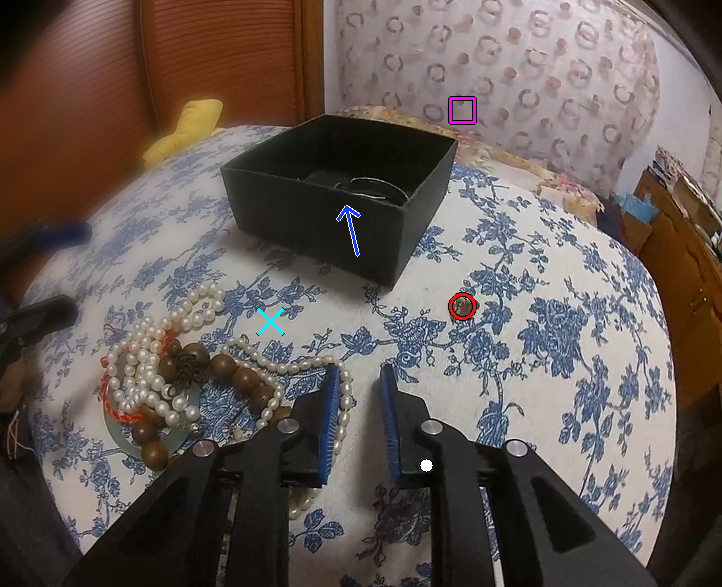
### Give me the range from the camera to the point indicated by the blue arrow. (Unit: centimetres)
Around 13.1 cm.

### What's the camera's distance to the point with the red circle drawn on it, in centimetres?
Estimated at 15.7 cm.

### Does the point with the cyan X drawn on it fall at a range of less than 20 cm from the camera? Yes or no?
Yes

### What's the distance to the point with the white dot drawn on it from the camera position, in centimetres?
Estimated at 6.6 cm.

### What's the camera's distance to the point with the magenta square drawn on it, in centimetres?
148.6 cm.

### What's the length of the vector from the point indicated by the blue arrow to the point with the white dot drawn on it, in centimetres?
I'd say 11.5 cm.

